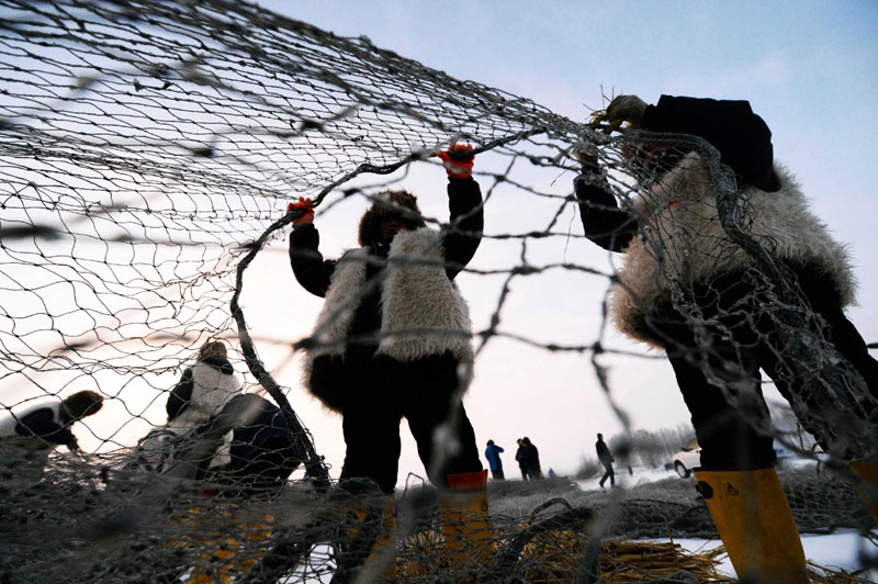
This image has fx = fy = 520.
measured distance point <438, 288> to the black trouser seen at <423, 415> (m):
0.50
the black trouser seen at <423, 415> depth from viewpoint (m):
1.92
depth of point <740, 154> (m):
1.59
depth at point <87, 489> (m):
1.09
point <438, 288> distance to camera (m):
2.06
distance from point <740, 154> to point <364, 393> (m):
1.50
